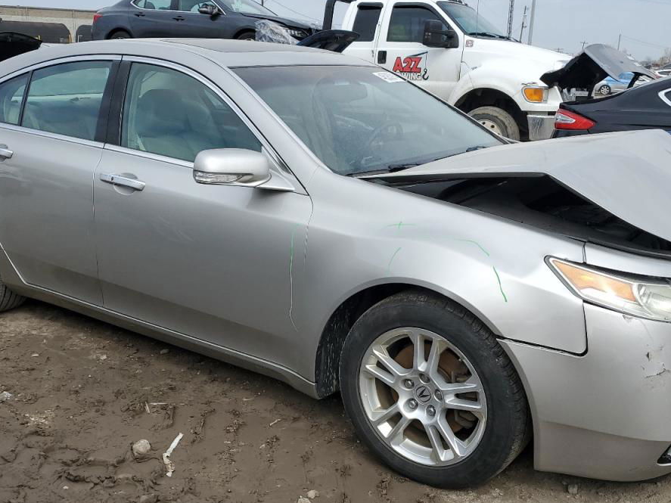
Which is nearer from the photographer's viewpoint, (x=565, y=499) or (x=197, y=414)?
(x=565, y=499)

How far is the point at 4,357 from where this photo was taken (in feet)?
14.1

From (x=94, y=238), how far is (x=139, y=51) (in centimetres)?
96

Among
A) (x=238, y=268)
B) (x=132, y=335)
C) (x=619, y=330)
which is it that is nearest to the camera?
(x=619, y=330)

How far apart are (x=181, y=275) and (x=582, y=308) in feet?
6.02

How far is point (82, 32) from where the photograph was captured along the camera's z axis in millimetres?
35123

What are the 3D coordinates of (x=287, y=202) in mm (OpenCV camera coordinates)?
(-198, -204, 3276)

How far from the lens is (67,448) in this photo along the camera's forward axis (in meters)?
3.35

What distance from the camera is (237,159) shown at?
313 centimetres

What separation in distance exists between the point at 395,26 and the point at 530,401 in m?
8.35

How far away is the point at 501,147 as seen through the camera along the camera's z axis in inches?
149

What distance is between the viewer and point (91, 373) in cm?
411

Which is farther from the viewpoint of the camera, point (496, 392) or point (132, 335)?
point (132, 335)

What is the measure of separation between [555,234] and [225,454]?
1638 mm

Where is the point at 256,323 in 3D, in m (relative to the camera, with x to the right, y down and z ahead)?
(-0.35, 0.31, 3.41)

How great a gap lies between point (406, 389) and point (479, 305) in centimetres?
50

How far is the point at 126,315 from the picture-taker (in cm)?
396

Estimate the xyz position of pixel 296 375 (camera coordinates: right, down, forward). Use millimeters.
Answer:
(-166, 535, 3354)

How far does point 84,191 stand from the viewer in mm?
3899

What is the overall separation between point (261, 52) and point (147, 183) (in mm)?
909

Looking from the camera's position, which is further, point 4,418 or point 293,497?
point 4,418

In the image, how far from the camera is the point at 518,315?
8.73ft

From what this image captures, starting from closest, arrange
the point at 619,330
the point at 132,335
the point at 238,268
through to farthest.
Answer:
the point at 619,330 → the point at 238,268 → the point at 132,335
